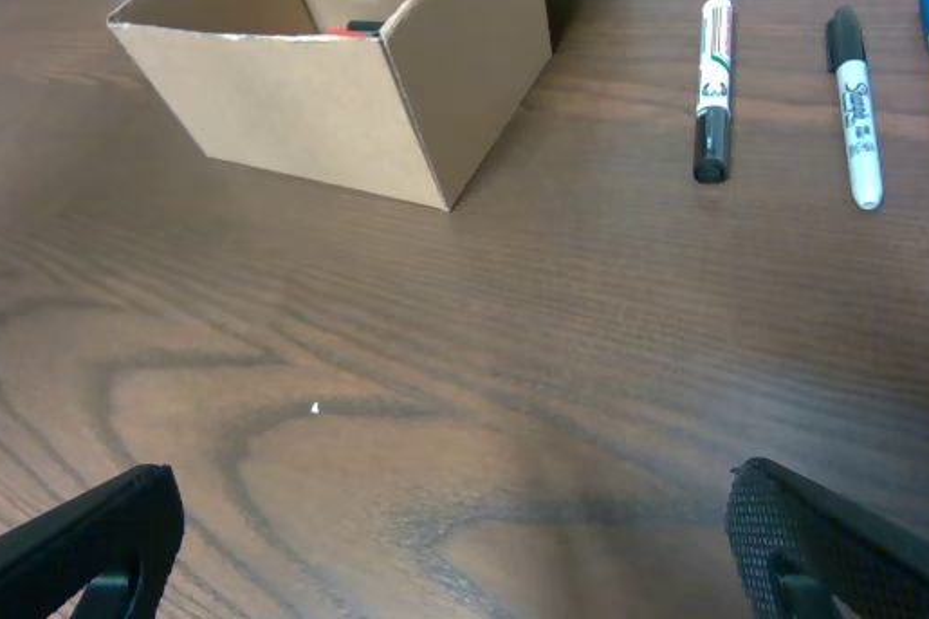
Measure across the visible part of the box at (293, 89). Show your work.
Actual span ≈ 21.2 cm
Opposite edges: (157, 89), (527, 89)
Apparent span = 527 − 157 = 370 px
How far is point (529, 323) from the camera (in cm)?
24.6
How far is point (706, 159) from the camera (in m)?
0.258
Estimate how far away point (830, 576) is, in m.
0.070
